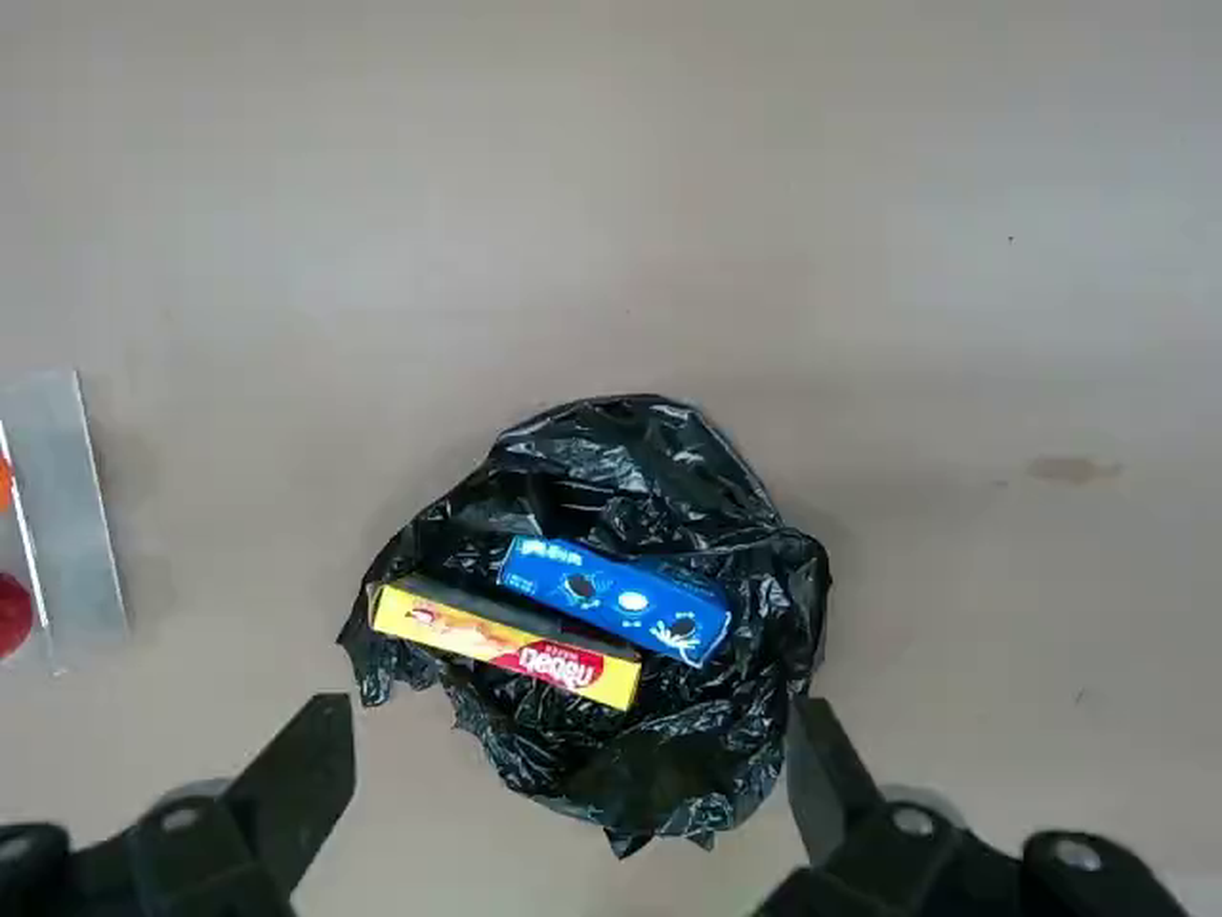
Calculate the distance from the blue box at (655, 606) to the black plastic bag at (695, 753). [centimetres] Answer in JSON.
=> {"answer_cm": 14.1}
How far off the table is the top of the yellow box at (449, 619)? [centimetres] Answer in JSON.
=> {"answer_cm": 9.5}
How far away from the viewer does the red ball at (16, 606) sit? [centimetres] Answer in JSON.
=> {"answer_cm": 53.6}
